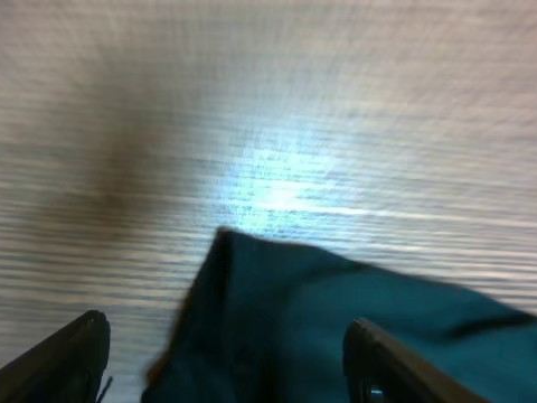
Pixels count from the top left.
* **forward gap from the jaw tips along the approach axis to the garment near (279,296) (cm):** 4.8
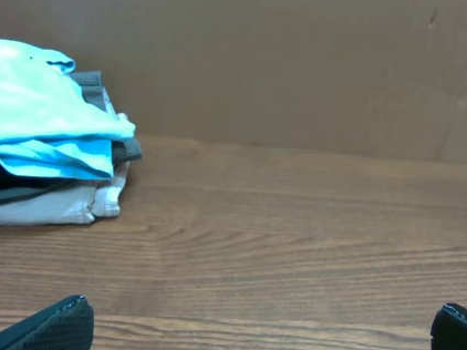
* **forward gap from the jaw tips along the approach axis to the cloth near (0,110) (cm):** 24.7
